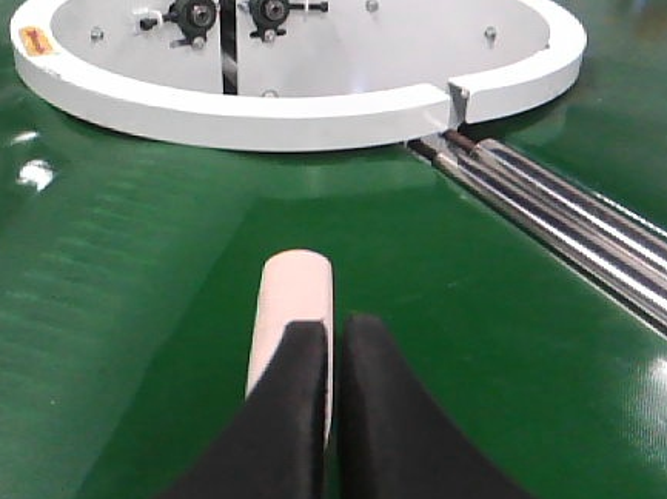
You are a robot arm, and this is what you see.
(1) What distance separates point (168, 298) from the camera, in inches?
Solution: 18.8 in
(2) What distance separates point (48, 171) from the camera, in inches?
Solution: 23.7 in
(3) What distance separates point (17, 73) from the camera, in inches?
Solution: 30.1 in
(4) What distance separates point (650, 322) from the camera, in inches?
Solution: 18.9 in
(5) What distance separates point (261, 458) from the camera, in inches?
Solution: 3.1 in
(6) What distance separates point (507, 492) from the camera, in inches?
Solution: 2.9 in
